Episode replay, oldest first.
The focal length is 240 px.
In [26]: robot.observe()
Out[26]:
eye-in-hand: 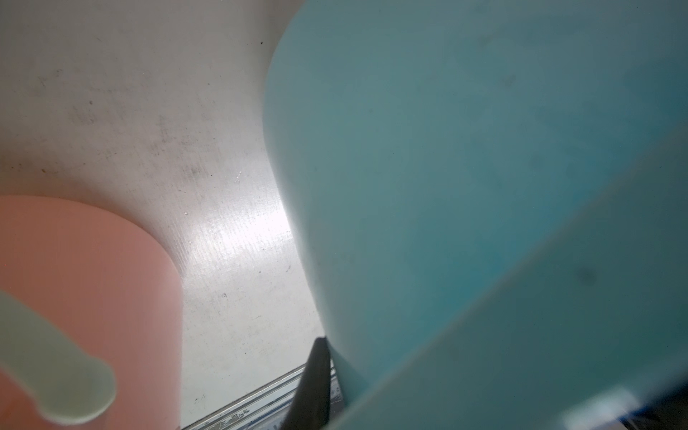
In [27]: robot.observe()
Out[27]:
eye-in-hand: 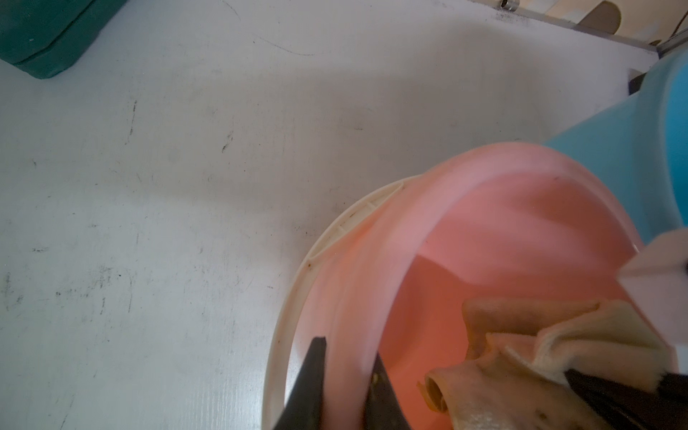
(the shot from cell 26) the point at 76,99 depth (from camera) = 15.9 centimeters
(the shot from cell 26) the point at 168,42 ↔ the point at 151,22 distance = 1.2 centimeters
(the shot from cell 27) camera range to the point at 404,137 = 32.3 centimeters
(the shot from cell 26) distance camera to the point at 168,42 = 16.6 centimeters
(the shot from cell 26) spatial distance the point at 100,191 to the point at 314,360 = 21.4 centimeters
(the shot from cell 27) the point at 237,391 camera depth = 23.9 centimeters
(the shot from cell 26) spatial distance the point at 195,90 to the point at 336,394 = 21.0 centimeters
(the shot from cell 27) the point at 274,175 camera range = 27.8 centimeters
